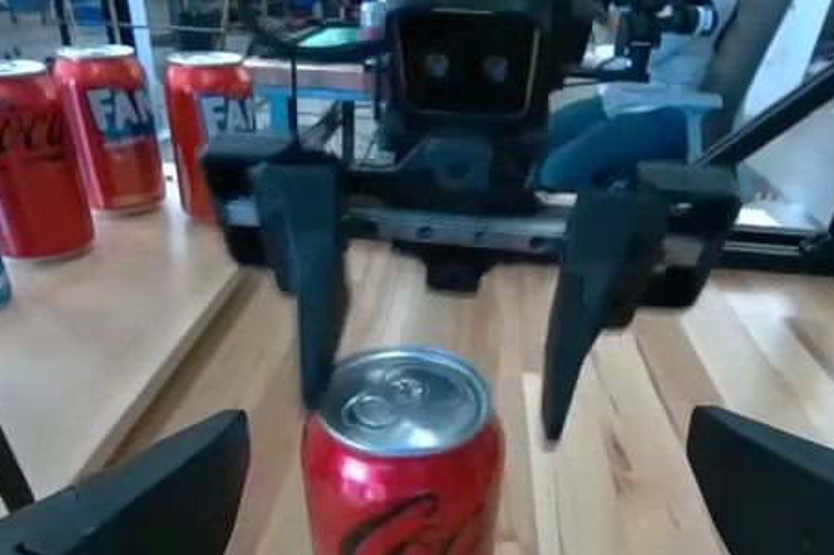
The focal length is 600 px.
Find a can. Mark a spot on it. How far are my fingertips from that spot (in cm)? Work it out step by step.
Where the fingertips would meet: pixel (474, 438), depth ≈ 11.0 cm
Can: pixel (401, 485), depth ≈ 15.4 cm
Ahead = object depth - fingertip depth = 15.4 - 11.0 = 4.4 cm
Right of the fingertips ≈ -1.5 cm
Down from the fingertips ≈ 2.0 cm
Distance = √(ahead² + right² + down²) = √(4.4² + (-1.5)² + 2.0²) = 5.1 cm
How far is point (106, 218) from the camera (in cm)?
48.8
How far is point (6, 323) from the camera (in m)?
0.347
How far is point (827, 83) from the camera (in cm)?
48.4
